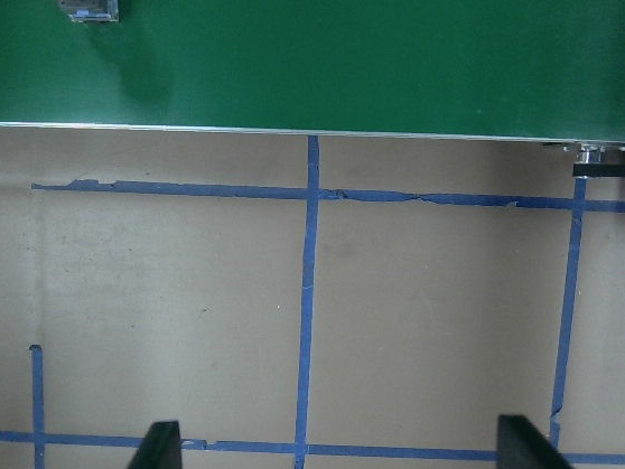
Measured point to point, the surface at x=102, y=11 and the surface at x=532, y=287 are 16.5 inches apart.
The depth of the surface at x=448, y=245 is 18.6 inches.
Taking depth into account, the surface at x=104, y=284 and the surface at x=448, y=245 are 12.3 inches apart.
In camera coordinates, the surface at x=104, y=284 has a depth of 18.4 inches.
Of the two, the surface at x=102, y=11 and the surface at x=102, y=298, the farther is the surface at x=102, y=298.
